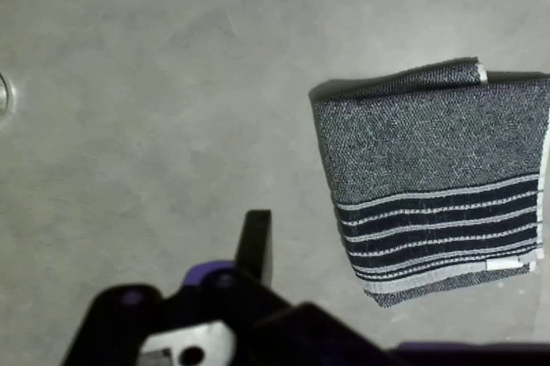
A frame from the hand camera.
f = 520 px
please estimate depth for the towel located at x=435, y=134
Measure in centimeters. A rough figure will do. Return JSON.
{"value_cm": 53}
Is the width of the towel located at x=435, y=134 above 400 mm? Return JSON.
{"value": false}
